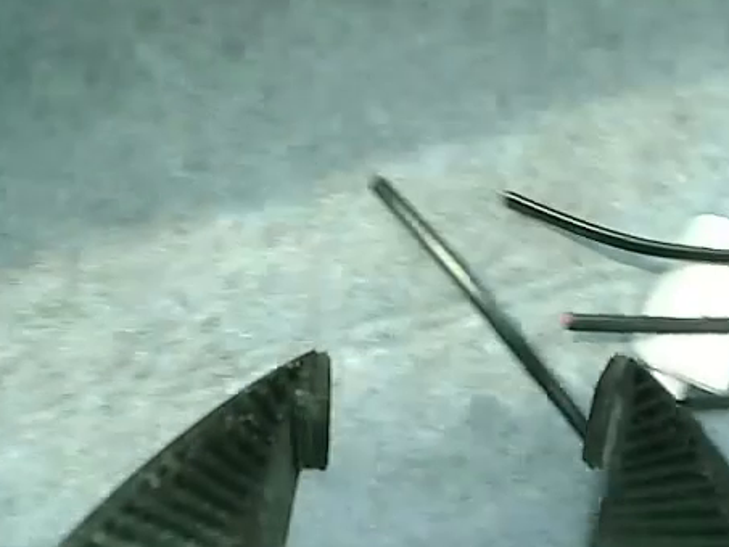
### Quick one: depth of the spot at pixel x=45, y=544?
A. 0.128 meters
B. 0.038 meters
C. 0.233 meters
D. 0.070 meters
C.

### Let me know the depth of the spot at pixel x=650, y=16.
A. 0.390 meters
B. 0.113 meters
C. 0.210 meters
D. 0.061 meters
C.

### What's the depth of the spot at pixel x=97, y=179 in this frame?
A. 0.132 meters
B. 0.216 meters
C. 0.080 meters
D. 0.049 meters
B.

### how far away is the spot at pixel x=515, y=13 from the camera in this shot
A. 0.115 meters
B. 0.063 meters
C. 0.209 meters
C.

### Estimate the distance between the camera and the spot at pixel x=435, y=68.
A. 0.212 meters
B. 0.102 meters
A.

